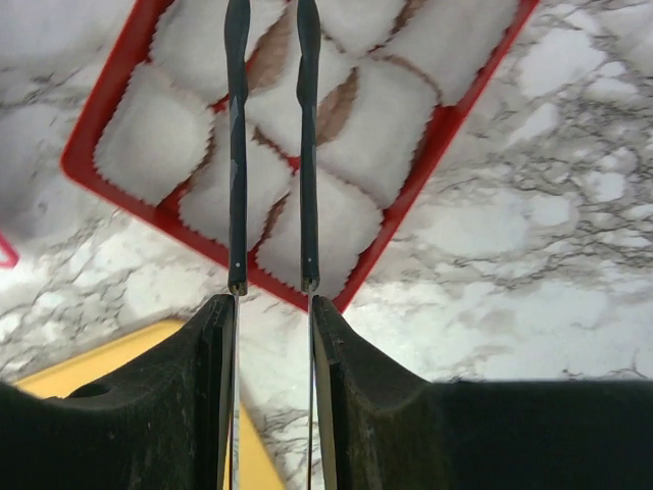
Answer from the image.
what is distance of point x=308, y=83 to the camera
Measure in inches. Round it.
6 in.
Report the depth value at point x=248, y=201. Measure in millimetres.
316 mm.
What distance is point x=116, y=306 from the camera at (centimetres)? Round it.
33 cm.
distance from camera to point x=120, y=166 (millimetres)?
306 mm.
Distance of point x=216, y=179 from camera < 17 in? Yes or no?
Yes.
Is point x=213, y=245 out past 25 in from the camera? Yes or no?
No.
